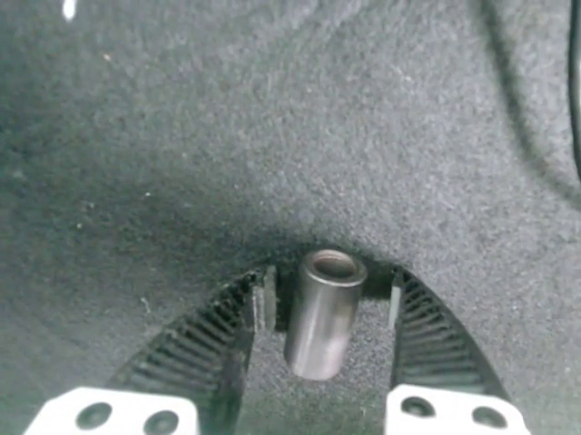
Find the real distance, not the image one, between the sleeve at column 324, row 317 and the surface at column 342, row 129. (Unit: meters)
about 0.06 m
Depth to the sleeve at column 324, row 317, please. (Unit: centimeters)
about 12 cm
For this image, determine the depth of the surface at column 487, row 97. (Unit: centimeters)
about 11 cm
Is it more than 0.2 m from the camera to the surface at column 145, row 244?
no
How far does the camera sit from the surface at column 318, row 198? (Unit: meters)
about 0.13 m
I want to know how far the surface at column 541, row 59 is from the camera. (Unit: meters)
about 0.11 m
